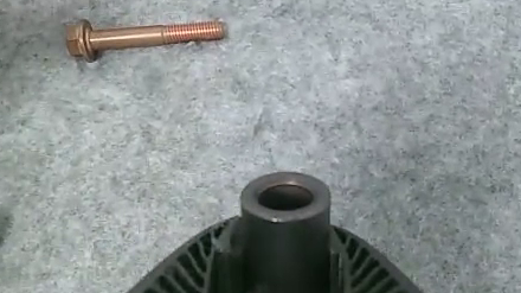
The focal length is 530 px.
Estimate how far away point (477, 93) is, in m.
0.257
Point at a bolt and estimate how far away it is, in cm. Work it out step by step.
Location: (85, 42)
Edge pixels: (66, 40), (205, 40)
Size in the image = 205 - 66 = 139 px
True size: about 6.5 cm
Depth = focal length * true size / size in the image = 530 * 6.5 / 139 = 24.8 cm
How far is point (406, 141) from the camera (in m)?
0.248
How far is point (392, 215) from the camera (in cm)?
23.4
